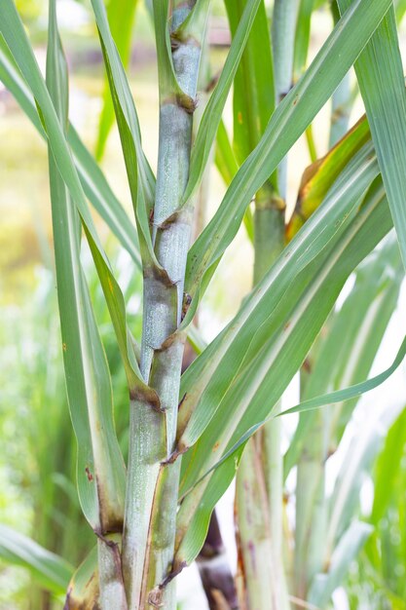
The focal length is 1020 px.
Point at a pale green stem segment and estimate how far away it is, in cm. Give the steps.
Location: (311, 506)
Edges: (303, 597), (305, 373)
Size in the image = sqrt((305 - 303)^2 + (597 - 373)^2) = 224 px
Actual size ≈ 30.9 cm
Distance from the camera = focal length * actual size / size in the image = 1020 * 30.9 / 224 = 140.7 cm
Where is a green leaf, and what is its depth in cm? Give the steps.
Location: (270, 369)
Edges: (176, 559), (381, 188)
Size in the image = sqrt((381 - 176)^2 + (559 - 188)^2) = 424 px
Actual size ≈ 47.1 cm
Distance from the camera = focal length * actual size / size in the image = 1020 * 47.1 / 424 = 113.3 cm
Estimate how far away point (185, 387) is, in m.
1.089
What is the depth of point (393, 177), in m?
1.013
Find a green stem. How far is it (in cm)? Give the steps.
Location: (262, 459)
Edges: (256, 608), (268, 187)
Size in the image = sqrt((268 - 256)^2 + (608 - 187)^2) = 421 px
Actual size ≈ 51.5 cm
Distance from the camera = focal length * actual size / size in the image = 1020 * 51.5 / 421 = 124.8 cm
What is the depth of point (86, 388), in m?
1.090
